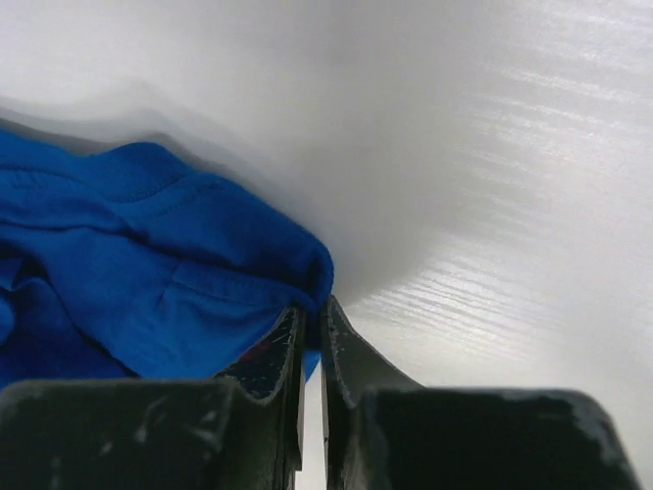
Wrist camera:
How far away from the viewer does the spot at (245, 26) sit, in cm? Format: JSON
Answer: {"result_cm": 10.5}
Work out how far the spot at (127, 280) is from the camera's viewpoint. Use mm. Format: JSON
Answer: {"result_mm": 149}
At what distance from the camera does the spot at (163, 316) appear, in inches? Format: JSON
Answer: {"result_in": 5.9}
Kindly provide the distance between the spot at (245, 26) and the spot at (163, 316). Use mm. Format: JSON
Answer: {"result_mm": 104}
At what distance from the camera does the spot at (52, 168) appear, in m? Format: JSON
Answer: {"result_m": 0.136}
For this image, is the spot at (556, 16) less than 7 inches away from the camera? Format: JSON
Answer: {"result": true}
